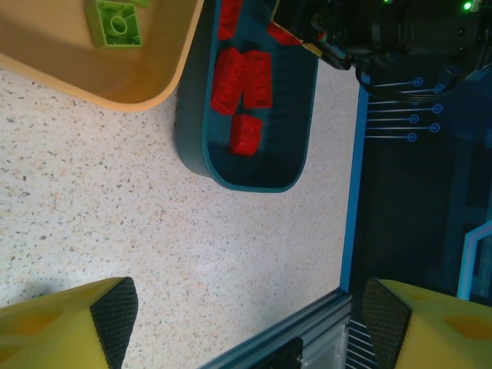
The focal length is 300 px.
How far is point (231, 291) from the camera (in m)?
0.396
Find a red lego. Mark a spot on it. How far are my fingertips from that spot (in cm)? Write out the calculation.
Where the fingertips would meet: at (250, 294), depth ≈ 9.3 cm
Red lego: at (244, 138), depth ≈ 35.1 cm
Ahead = object depth - fingertip depth = 35.1 - 9.3 = 25.8 cm
Right of the fingertips ≈ -0.3 cm
Down from the fingertips ≈ -8.7 cm
Straight-line distance = √(ahead² + right² + down²) = √(25.8² + (-0.3)² + (-8.7)²) = 27.2 cm
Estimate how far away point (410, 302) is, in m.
0.072
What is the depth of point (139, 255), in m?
0.294
